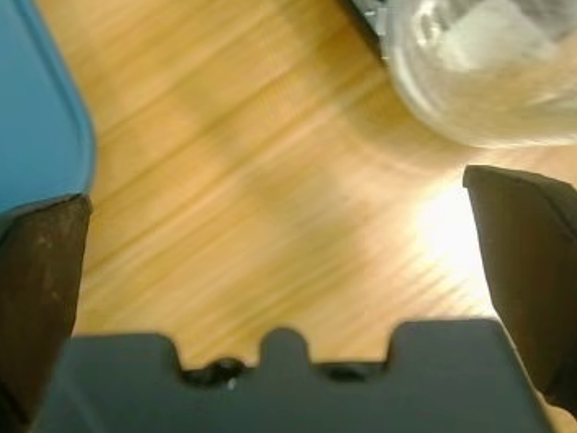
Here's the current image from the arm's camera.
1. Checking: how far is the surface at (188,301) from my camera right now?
The surface at (188,301) has a depth from the camera of 15.2cm.
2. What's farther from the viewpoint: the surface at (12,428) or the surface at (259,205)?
Comparing how far the surface at (12,428) and the surface at (259,205) are from the camera, the farther is the surface at (259,205).
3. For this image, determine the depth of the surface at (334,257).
The distance from the camera to the surface at (334,257) is 15.7cm.
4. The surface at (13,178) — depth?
Looking through the camera, the surface at (13,178) is about 14.9cm away.
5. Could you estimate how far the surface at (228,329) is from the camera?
The estimated depth of the surface at (228,329) from the camera is 15.3cm.
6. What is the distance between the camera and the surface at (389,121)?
The camera sees the surface at (389,121) at a depth of 16.2cm.
